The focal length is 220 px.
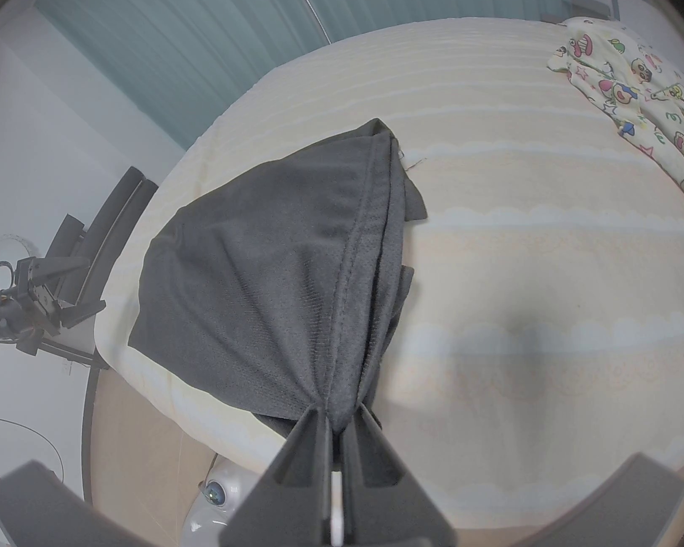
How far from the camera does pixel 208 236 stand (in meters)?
0.17

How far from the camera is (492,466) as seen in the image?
6.2cm

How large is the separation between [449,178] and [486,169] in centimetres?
3.0

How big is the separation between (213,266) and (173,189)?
1.498 ft

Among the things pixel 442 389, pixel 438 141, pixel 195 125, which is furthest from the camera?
pixel 195 125

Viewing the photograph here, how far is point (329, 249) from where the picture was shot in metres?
0.11

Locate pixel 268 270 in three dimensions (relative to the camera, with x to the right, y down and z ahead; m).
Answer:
(-0.043, -0.002, 0.125)

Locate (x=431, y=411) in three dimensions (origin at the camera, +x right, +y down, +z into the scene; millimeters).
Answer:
(41, 61, 83)

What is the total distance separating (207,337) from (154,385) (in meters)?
0.14

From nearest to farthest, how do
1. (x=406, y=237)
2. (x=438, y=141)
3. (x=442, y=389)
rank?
1. (x=442, y=389)
2. (x=406, y=237)
3. (x=438, y=141)

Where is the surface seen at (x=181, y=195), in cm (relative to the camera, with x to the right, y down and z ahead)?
(-31.9, -16.2, 36.2)

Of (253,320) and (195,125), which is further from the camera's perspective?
(195,125)

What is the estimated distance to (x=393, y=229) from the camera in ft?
0.38

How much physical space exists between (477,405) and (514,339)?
1.37 inches

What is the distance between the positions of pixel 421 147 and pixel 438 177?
4.4 centimetres

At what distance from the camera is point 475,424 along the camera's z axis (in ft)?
0.24

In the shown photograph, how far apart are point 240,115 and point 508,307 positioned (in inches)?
27.88

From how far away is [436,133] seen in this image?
171 mm

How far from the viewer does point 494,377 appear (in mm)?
80

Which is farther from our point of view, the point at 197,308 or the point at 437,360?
the point at 197,308

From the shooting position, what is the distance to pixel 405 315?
10.9 cm

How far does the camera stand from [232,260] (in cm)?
14.3

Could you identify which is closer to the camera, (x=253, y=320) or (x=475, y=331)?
(x=475, y=331)
